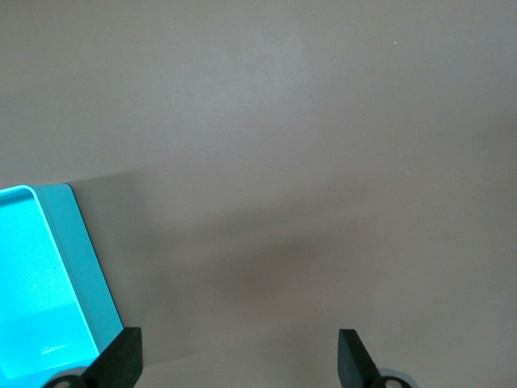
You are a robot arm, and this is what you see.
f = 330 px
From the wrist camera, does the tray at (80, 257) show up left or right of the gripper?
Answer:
Should be left.
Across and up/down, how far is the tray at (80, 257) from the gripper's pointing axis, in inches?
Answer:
The gripper should go 10.0 inches left and 1.4 inches down.
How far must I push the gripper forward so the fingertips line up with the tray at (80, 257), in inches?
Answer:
About 12.3 inches along the axis.
